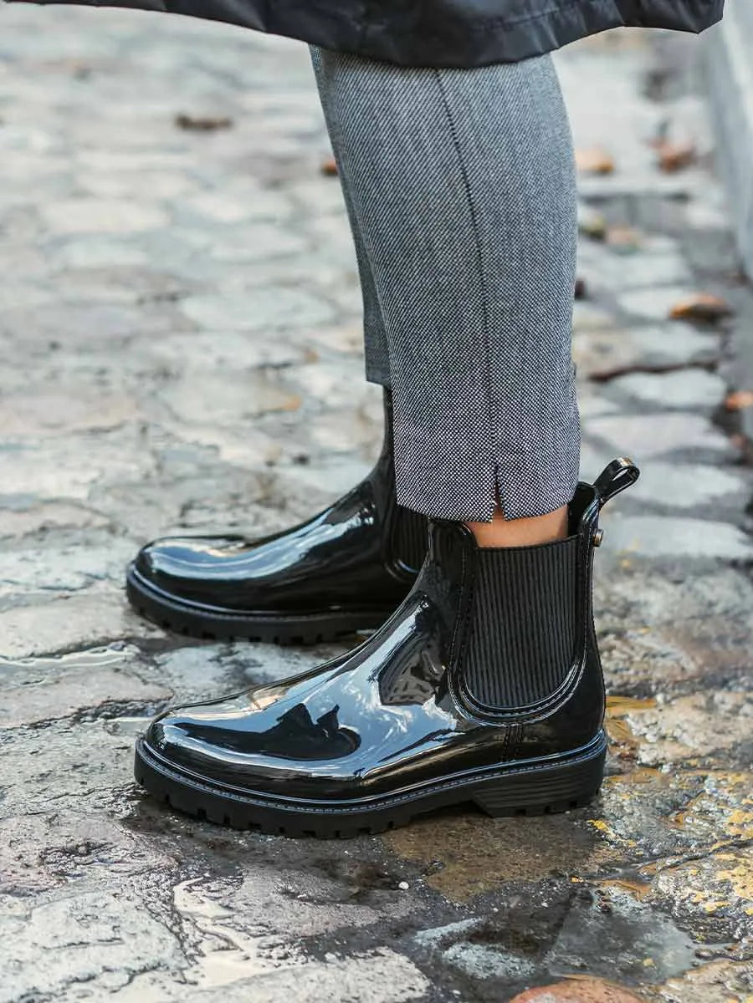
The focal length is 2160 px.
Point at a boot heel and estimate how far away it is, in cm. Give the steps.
Position in the image: (544, 787)
Edges: (475, 803), (603, 771)
Size in the image = √((603 - 475)² + (803 - 771)²) = 132 px
Real size ≈ 8.3 cm
Distance = focal length · real size / size in the image = 2160 · 8.3 / 132 = 135.8 cm
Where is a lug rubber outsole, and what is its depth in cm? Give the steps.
Position in the image: (382, 812)
Edges: (150, 791), (599, 783)
Size in the image = √((599 - 150)² + (791 - 783)²) = 449 px
Real size ≈ 27.5 cm
Distance = focal length · real size / size in the image = 2160 · 27.5 / 449 = 132.3 cm
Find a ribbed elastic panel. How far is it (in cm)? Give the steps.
Position in the image: (522, 623)
Edges: (502, 707), (540, 547)
Size in the image = √((540 - 502)² + (707 - 547)²) = 164 px
Real size ≈ 10.1 cm
Distance = focal length · real size / size in the image = 2160 · 10.1 / 164 = 133.0 cm
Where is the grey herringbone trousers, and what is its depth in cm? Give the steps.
Position in the image: (465, 274)
Edges: (432, 69), (505, 515)
Size in the image = √((505 - 432)² + (515 - 69)²) = 452 px
Real size ≈ 25.8 cm
Distance = focal length · real size / size in the image = 2160 · 25.8 / 452 = 123.3 cm
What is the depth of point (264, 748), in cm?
131.0
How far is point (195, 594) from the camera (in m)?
1.531
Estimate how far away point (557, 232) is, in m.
1.243
